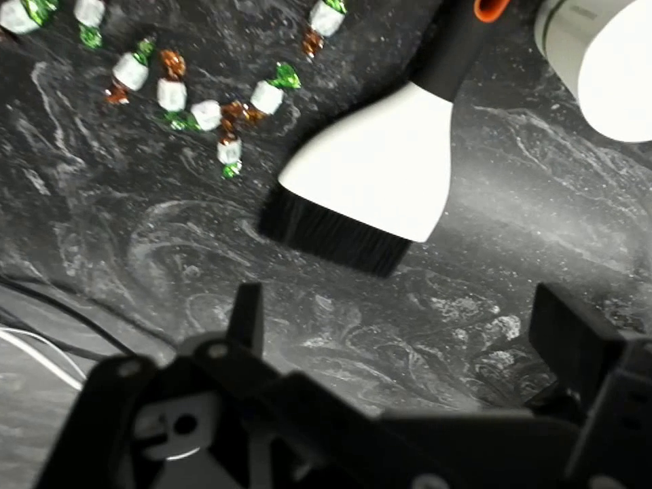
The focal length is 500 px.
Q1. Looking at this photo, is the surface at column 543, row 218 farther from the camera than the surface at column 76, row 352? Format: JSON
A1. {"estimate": false}

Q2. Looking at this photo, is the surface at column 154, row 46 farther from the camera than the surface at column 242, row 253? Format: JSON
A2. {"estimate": false}

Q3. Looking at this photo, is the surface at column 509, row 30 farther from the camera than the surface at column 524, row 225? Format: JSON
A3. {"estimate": false}

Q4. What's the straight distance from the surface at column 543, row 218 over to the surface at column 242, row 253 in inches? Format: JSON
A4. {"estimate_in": 11.5}

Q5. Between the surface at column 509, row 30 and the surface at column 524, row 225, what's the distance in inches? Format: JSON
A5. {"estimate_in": 7.4}

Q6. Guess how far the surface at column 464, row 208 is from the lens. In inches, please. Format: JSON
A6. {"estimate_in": 18.6}

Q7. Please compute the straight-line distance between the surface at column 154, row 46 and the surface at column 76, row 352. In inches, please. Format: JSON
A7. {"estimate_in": 15.2}

